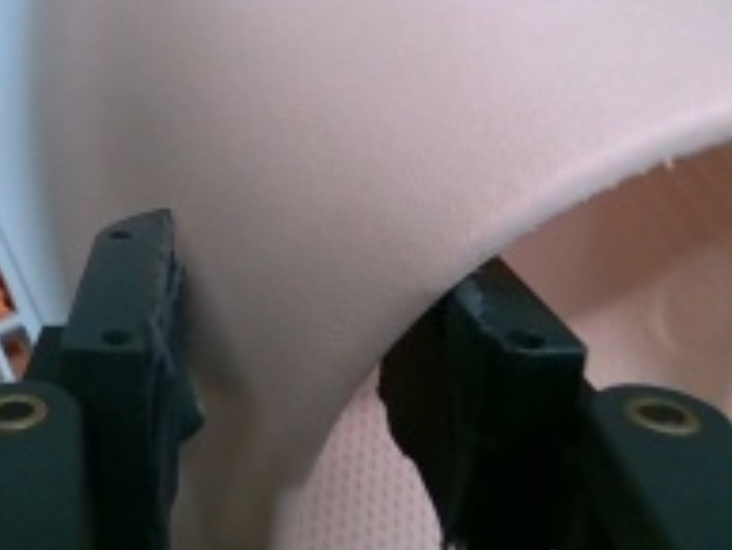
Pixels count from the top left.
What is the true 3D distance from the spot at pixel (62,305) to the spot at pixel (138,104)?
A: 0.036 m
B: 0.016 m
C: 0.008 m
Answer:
A
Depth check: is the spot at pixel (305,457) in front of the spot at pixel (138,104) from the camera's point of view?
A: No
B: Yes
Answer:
B
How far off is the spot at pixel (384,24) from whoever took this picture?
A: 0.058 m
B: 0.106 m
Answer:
B
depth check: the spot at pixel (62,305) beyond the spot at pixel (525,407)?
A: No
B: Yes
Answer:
B
